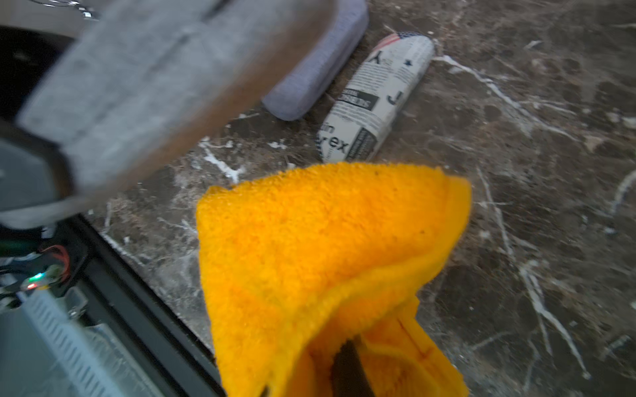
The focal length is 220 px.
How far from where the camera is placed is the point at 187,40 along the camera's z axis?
5.9 cm

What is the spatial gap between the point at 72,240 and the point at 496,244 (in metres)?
0.509

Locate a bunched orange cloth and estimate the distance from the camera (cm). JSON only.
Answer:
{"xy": [326, 248], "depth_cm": 7.0}

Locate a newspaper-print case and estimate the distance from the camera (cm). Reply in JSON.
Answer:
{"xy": [375, 99], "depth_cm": 21.7}

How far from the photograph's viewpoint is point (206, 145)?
298 millimetres

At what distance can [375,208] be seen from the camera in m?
0.070

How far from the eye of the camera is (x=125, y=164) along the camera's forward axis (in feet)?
0.245

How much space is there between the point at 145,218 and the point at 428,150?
14.09 inches

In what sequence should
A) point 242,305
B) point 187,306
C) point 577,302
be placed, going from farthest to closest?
point 187,306 → point 577,302 → point 242,305

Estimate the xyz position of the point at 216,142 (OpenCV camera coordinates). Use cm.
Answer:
(-13.4, -6.8, 29.6)

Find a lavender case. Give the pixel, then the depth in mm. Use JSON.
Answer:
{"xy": [320, 68], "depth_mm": 242}

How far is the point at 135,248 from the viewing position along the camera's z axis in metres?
0.290

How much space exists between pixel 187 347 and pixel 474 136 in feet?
1.222

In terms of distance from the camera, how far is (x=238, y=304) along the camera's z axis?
0.084m

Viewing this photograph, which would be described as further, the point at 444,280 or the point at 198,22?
the point at 444,280

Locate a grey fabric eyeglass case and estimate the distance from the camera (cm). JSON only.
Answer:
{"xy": [155, 78], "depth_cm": 6.3}

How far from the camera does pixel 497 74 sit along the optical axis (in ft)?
0.772

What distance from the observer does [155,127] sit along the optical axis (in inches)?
2.68

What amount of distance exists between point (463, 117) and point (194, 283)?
1.133ft

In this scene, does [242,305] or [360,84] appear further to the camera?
[360,84]

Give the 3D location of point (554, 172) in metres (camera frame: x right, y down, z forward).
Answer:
(0.220, -0.021, 0.206)
